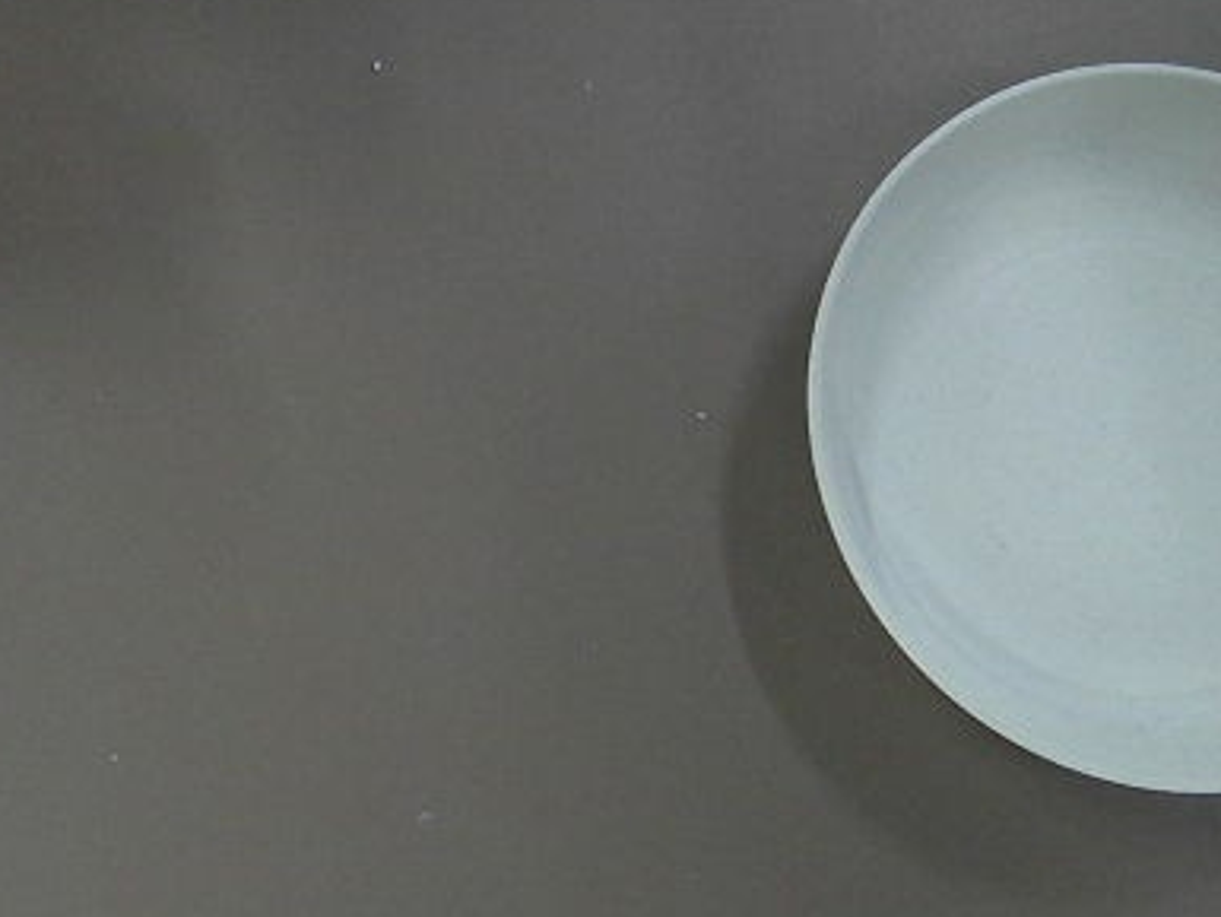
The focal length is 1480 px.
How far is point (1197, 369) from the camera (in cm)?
42.0
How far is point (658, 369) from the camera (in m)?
0.408
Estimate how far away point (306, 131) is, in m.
0.409
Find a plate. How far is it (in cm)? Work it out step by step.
Location: (1152, 337)
Opposite edges: (1148, 68), (1148, 785)
Size in pixels = 785 - 68 = 717 px
Real size: about 19.7 cm
Distance from the camera = focal length * real size / size in pixels = 1480 * 19.7 / 717 = 40.7 cm
